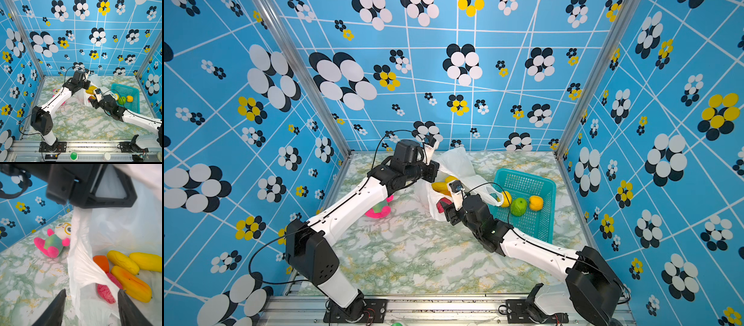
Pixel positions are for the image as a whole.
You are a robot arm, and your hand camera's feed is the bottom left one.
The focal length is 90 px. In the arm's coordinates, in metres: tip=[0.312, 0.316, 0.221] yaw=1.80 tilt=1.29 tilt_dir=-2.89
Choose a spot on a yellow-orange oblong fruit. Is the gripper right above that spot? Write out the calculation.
Yellow-orange oblong fruit: at (131, 284)
Going straight down, the gripper lands at: (95, 325)
Offset right in the image ≈ 0.107 m
Offset up in the image ≈ 0.077 m
Image right, in the arm's axes = (cos(yaw), sin(yaw)) = (cos(1.80), sin(1.80)) = (-0.227, 0.974)
Image up, in the arm's axes = (-sin(yaw), cos(yaw)) = (-0.974, -0.227)
Move = offset right * image right + offset up * image up = 0.107 * (-0.227, 0.974) + 0.077 * (-0.974, -0.227) = (-0.099, 0.087) m
Goal = tip + move = (0.312, 0.316) + (-0.099, 0.087) = (0.213, 0.403) m
Length of the move = sqrt((-0.099)^2 + 0.087^2) = 0.132 m
Lined up (within 0.02 m)? 0.132 >= 0.02, so no
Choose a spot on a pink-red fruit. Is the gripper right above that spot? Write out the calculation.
Pink-red fruit: at (105, 293)
Going straight down, the gripper lands at: (95, 325)
Offset right in the image ≈ 0.030 m
Offset up in the image ≈ 0.057 m
Image right, in the arm's axes = (cos(yaw), sin(yaw)) = (cos(1.80), sin(1.80)) = (-0.227, 0.974)
Image up, in the arm's axes = (-sin(yaw), cos(yaw)) = (-0.974, -0.227)
Move = offset right * image right + offset up * image up = 0.030 * (-0.227, 0.974) + 0.057 * (-0.974, -0.227) = (-0.062, 0.016) m
Goal = tip + move = (0.312, 0.316) + (-0.062, 0.016) = (0.250, 0.332) m
Length of the move = sqrt((-0.062)^2 + 0.016^2) = 0.064 m
Lined up (within 0.02 m)? 0.064 >= 0.02, so no
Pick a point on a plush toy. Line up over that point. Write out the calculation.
Plush toy: at (52, 245)
Going straight down, the gripper lands at: (95, 325)
Offset right in the image ≈ -0.164 m
Offset up in the image ≈ 0.230 m
Image right, in the arm's axes = (cos(yaw), sin(yaw)) = (cos(1.80), sin(1.80)) = (-0.227, 0.974)
Image up, in the arm's axes = (-sin(yaw), cos(yaw)) = (-0.974, -0.227)
Move = offset right * image right + offset up * image up = -0.164 * (-0.227, 0.974) + 0.230 * (-0.974, -0.227) = (-0.187, -0.212) m
Goal = tip + move = (0.312, 0.316) + (-0.187, -0.212) = (0.125, 0.104) m
Length of the move = sqrt((-0.187)^2 + (-0.212)^2) = 0.283 m
Lined up to begin with (within 0.02 m)? 0.283 >= 0.02, so no
